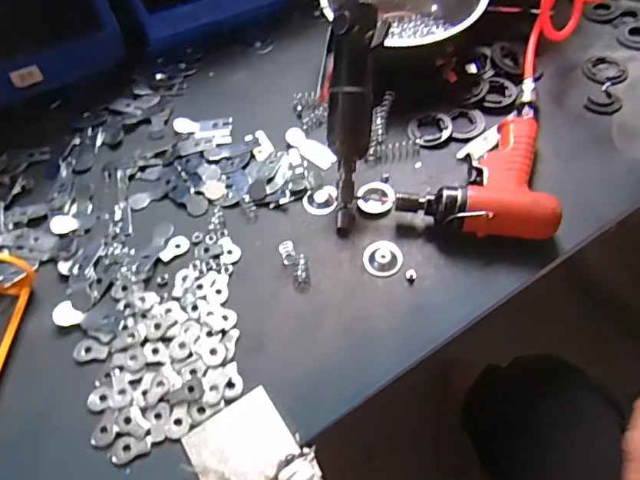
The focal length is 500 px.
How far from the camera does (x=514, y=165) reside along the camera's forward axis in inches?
17.96

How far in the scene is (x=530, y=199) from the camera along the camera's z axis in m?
0.426

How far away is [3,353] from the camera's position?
424 mm

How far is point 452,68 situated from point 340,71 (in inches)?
7.59

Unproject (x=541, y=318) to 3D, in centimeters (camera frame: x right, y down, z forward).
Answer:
(47.1, 16.7, 105.7)

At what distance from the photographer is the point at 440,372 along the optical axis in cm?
91.9

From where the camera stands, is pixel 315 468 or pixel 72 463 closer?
pixel 315 468

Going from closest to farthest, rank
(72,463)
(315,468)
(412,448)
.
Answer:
(315,468)
(72,463)
(412,448)

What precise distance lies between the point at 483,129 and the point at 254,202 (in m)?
0.251

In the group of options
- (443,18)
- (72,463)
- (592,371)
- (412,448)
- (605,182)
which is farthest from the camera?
(592,371)

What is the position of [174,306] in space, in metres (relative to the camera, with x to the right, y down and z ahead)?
(-0.128, 0.058, 0.437)

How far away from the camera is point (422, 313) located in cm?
41.9

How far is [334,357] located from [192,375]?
0.377 feet

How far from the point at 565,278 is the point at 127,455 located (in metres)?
0.889

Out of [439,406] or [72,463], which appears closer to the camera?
[72,463]

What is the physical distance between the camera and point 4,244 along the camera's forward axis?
48.0 centimetres

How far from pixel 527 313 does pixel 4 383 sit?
3.189ft

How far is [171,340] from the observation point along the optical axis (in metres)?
0.419

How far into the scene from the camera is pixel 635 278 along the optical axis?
0.882 meters

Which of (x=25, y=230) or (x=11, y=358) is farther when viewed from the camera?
(x=25, y=230)

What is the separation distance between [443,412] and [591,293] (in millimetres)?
372

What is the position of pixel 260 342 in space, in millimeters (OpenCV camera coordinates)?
(-50, 86, 418)

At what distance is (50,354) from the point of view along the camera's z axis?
42.1 cm
